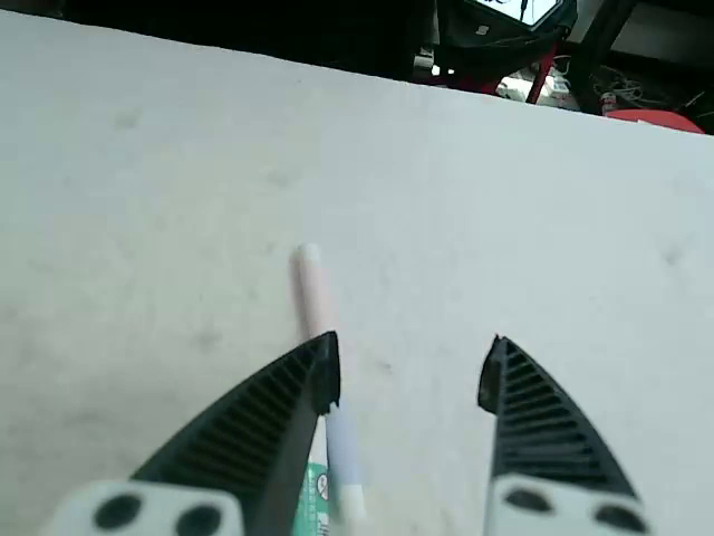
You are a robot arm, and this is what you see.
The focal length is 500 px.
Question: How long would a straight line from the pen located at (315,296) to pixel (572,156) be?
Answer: about 24.0 cm

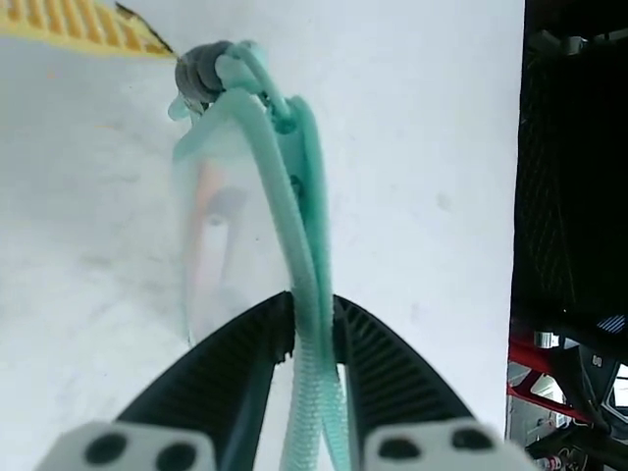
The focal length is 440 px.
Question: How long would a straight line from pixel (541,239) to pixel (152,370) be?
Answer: about 61.4 cm

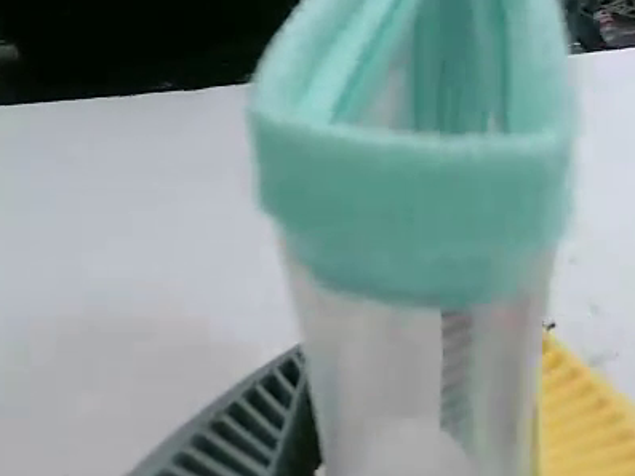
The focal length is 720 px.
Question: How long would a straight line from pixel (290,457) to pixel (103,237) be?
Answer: about 27.5 cm

